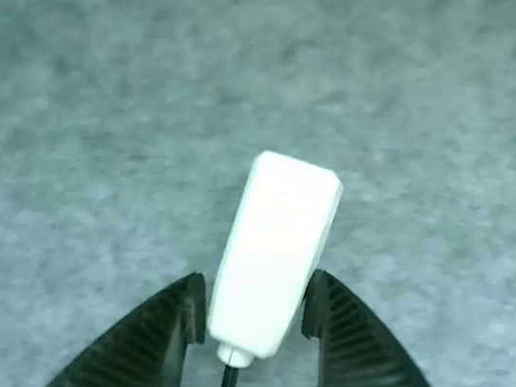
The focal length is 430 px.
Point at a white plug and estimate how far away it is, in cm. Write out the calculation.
Location: (277, 235)
Opposite edges: (236, 366), (302, 161)
Size in the image = √((302 − 236)² + (366 − 161)²) = 215 px
Physical size ≈ 6.8 cm
Distance from the camera = focal length × physical size / size in the image = 430 × 6.8 / 215 = 13.6 cm
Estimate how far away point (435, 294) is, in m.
0.180
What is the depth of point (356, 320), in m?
0.108
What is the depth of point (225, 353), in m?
0.134
